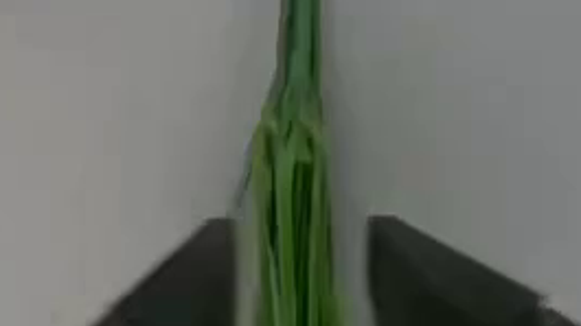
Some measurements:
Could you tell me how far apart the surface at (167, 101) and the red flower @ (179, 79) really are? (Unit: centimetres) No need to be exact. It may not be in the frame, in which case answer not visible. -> not visible
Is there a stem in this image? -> yes
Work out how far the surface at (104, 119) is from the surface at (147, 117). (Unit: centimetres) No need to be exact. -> 1
